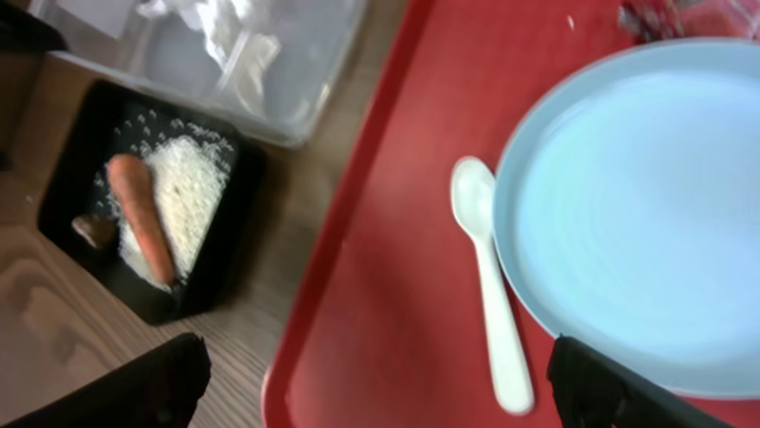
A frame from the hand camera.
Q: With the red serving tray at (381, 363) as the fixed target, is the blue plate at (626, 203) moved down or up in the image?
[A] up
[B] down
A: B
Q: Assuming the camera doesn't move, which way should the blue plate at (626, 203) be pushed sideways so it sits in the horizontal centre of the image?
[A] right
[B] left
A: B
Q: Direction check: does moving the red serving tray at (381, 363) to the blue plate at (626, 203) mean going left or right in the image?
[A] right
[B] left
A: A
